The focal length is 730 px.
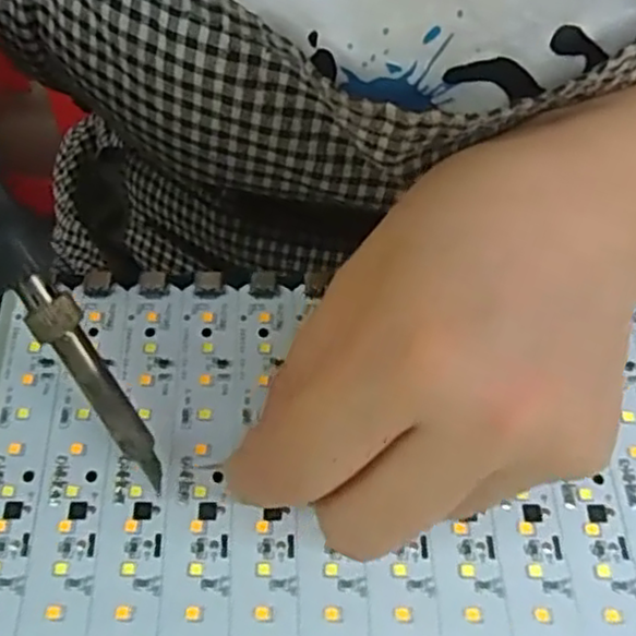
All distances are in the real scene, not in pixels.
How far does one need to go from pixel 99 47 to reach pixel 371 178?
0.291ft

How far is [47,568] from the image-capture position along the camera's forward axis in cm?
19.3

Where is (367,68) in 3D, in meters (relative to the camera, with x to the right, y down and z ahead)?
(0.012, -0.066, 0.184)

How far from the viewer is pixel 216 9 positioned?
17.6 centimetres

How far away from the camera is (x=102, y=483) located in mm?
203

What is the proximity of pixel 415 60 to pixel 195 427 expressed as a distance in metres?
0.117

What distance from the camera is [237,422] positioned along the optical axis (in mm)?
213

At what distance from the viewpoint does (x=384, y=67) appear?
18.2 centimetres

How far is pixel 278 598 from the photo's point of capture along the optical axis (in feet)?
0.637

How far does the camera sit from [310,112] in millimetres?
202

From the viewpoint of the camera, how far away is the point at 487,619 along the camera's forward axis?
19.7cm

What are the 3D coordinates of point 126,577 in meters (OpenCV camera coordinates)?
(-0.050, 0.064, 0.194)

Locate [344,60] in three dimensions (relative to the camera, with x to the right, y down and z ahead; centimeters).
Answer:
(0.7, -6.8, 18.4)

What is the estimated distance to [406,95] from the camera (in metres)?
0.187
